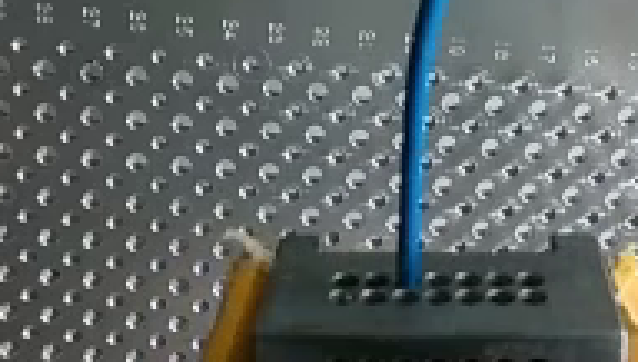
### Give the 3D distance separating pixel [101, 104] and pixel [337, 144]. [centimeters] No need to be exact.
11

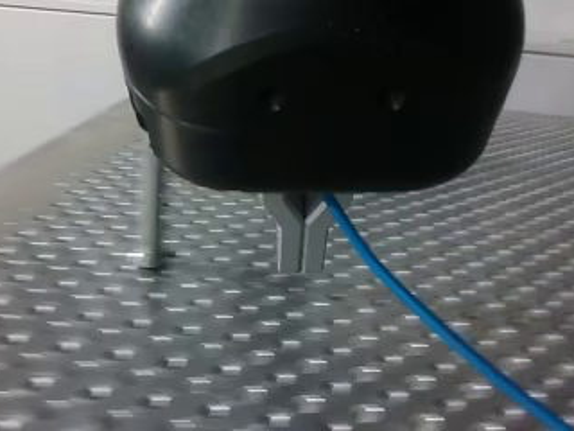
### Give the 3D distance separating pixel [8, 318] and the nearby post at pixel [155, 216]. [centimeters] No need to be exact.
7

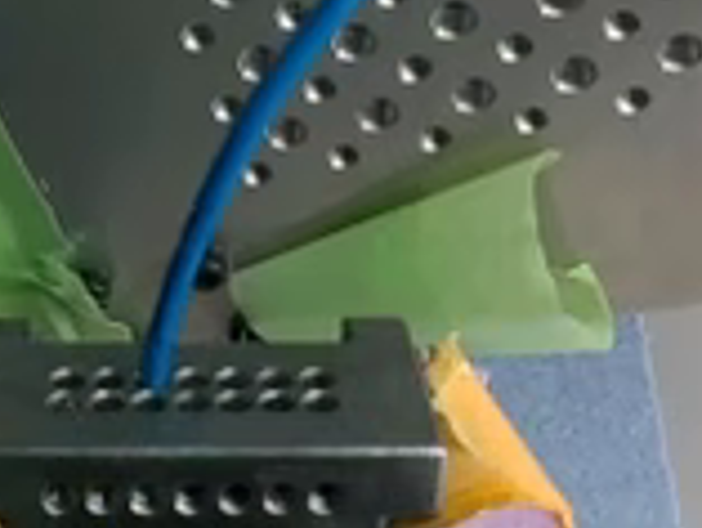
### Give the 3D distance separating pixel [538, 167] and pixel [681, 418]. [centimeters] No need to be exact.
18

